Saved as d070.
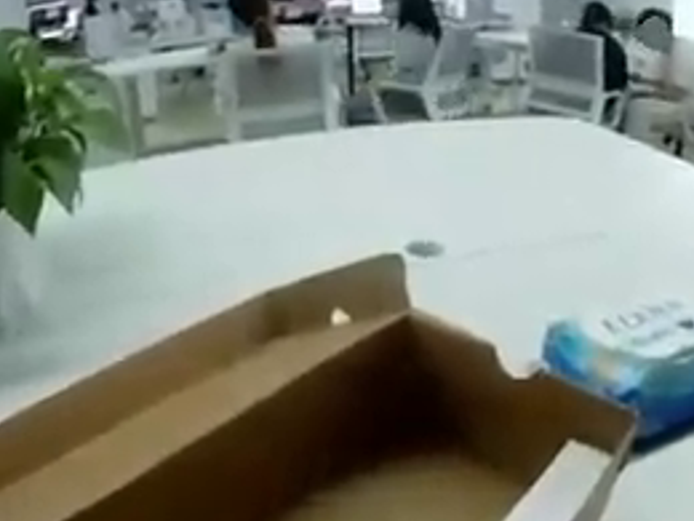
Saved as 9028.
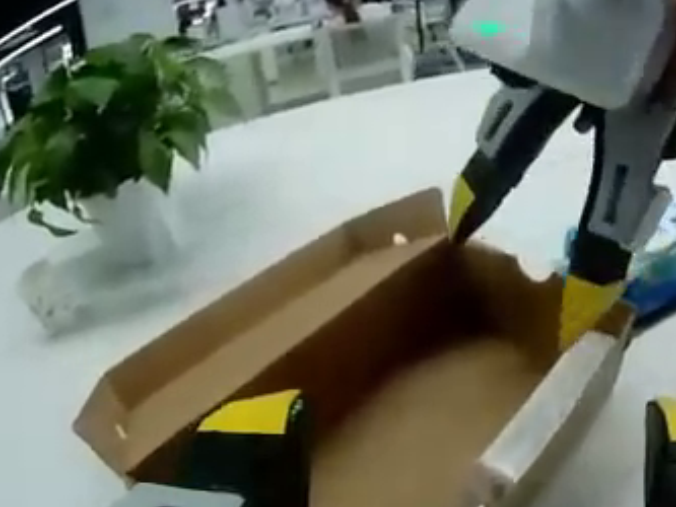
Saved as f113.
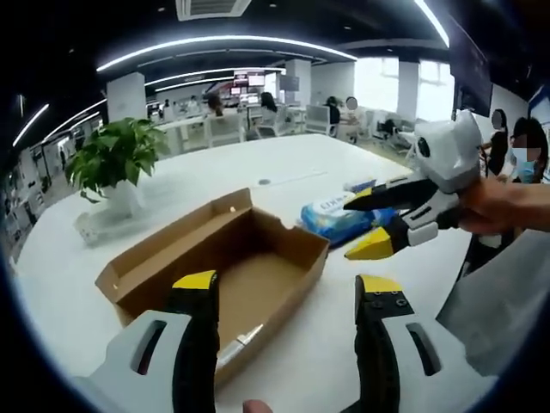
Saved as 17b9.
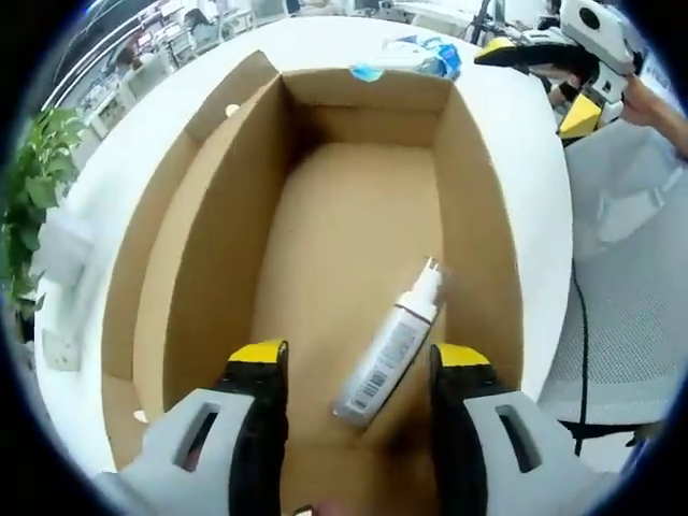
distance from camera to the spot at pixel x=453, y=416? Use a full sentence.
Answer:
The picture puts the spot at pixel x=453, y=416 at a depth of 56 mm.
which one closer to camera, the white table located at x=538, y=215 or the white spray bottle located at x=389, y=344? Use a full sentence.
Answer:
Between the white table located at x=538, y=215 and the white spray bottle located at x=389, y=344, the lens is nearest to the white spray bottle.
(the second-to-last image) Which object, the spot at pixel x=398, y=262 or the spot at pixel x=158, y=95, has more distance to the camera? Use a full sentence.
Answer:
Of the spot at pixel x=398, y=262 and the spot at pixel x=158, y=95, the one farther from the camera is the spot at pixel x=158, y=95.
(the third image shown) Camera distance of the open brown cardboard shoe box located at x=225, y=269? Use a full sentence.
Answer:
In camera coordinates, the open brown cardboard shoe box located at x=225, y=269 has a depth of 303 mm.
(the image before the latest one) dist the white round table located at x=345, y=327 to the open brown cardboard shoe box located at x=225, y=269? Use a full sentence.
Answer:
The estimated distance from the open brown cardboard shoe box located at x=225, y=269 to the white round table located at x=345, y=327 is 226 mm.
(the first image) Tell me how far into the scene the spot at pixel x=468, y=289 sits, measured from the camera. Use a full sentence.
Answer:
The distance from the camera to the spot at pixel x=468, y=289 is 539 mm.
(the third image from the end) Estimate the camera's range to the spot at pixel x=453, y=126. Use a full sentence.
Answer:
The picture puts the spot at pixel x=453, y=126 at a depth of 731 mm.
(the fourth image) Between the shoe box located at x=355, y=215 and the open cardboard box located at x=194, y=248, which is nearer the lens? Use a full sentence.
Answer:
Between the shoe box located at x=355, y=215 and the open cardboard box located at x=194, y=248, the nearer to the camera turns out to be the open cardboard box.
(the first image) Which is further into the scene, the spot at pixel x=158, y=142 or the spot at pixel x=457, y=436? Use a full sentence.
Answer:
Measured from the camera, the farther of the spot at pixel x=158, y=142 and the spot at pixel x=457, y=436 is the spot at pixel x=158, y=142.
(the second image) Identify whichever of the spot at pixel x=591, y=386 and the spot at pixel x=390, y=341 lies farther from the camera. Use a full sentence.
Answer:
Between the spot at pixel x=591, y=386 and the spot at pixel x=390, y=341, the more distant from the lens is the spot at pixel x=390, y=341.
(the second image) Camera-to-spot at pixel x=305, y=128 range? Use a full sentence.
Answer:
From the look of it, the spot at pixel x=305, y=128 is 904 mm from the camera.
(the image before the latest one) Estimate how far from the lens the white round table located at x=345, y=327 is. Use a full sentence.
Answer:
Along the camera's viewing axis, the white round table located at x=345, y=327 is 211 mm out.
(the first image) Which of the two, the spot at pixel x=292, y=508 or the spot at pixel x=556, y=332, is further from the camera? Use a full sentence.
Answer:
Out of the spot at pixel x=292, y=508 and the spot at pixel x=556, y=332, the one further from the camera is the spot at pixel x=556, y=332.
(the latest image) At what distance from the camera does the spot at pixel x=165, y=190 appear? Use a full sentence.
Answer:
The spot at pixel x=165, y=190 sits 182 mm from the camera.
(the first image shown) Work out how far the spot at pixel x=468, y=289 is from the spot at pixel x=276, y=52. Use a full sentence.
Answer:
The direct distance between the spot at pixel x=468, y=289 and the spot at pixel x=276, y=52 works out to 2019 mm.
